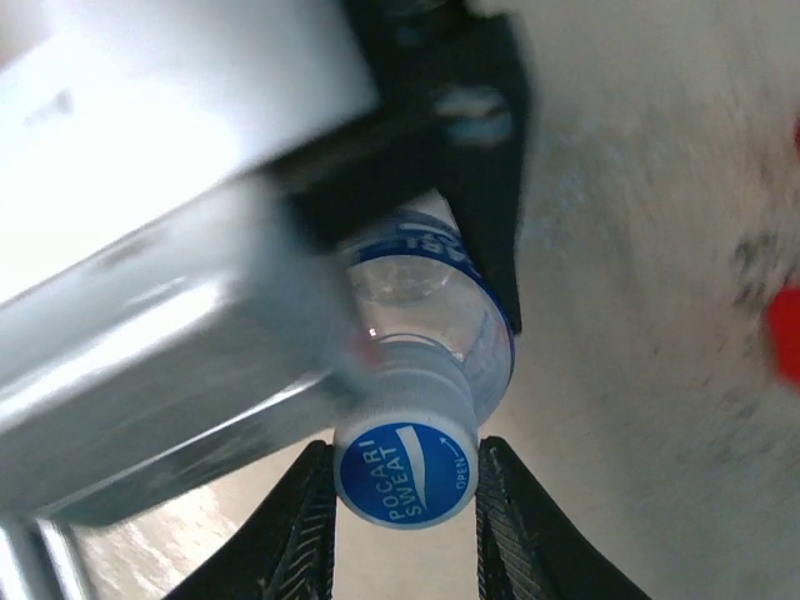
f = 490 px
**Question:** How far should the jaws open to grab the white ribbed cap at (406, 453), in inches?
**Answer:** Measured across, the white ribbed cap at (406, 453) comes to 1.0 in.

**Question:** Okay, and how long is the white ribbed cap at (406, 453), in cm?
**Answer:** In the real world, the longest dimension of the white ribbed cap at (406, 453) is about 3.7 cm.

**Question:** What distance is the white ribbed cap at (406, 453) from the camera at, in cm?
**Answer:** From the viewpoint of this photo, the white ribbed cap at (406, 453) is 8.9 cm away.

